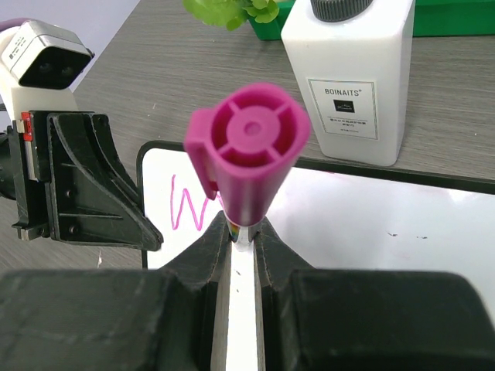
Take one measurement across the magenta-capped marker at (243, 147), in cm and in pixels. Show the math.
Physical size ≈ 2.1 cm
Opposite edges: (191, 118), (287, 172)
Apparent size = sqrt((287 - 191)^2 + (172 - 118)^2) = 110 px
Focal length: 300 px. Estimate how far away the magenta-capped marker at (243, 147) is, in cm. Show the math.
Distance = focal length * physical size / apparent size = 300 * 2.1 / 110 = 5.7 cm
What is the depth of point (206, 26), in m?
0.514
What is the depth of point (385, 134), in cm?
24.5
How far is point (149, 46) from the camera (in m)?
0.557
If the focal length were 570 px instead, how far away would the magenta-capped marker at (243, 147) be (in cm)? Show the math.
Distance = focal length * physical size / apparent size = 570 * 2.1 / 110 = 10.9 cm
